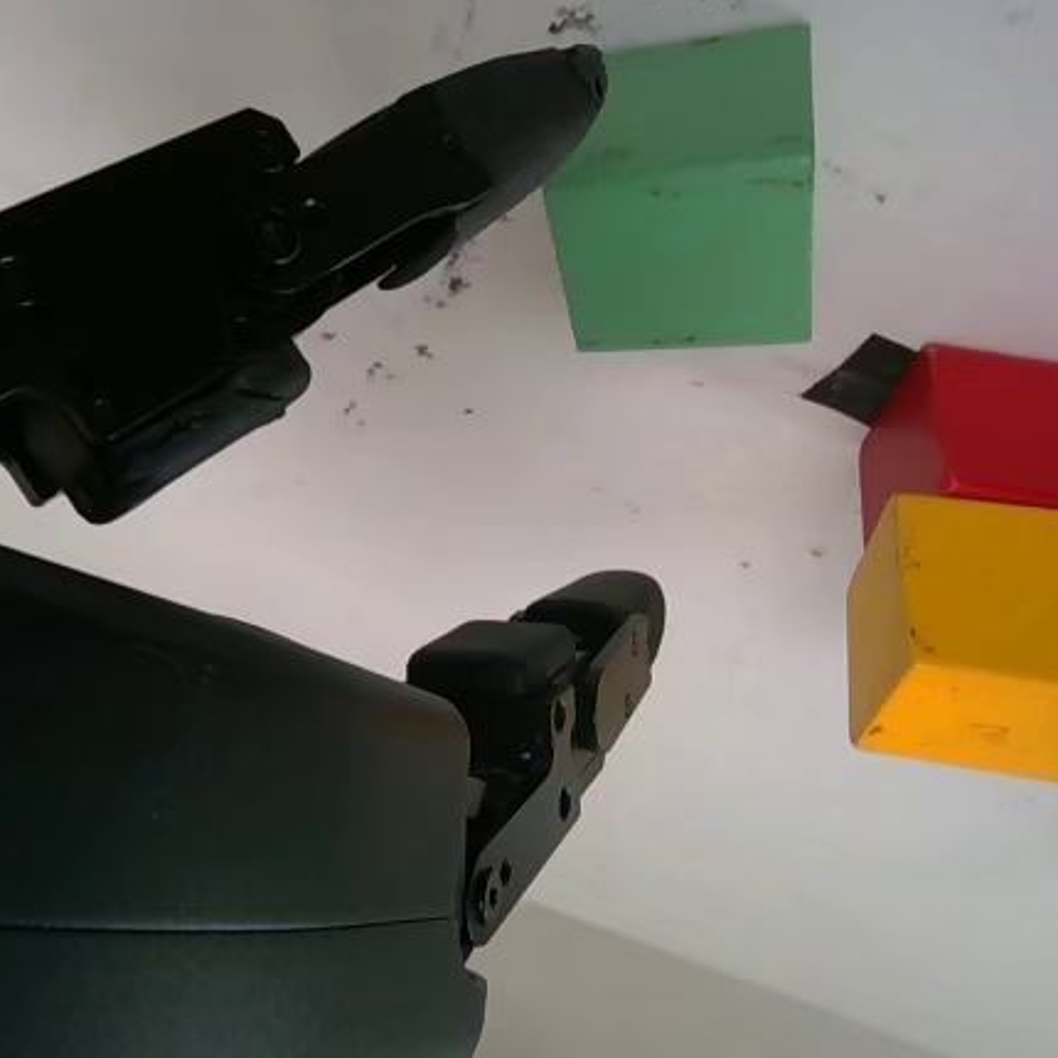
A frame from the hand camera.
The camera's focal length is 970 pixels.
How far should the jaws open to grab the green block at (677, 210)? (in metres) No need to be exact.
0.05 m
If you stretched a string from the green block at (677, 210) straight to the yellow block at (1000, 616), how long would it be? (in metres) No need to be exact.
0.11 m
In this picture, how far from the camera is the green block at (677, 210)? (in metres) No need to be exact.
0.18 m
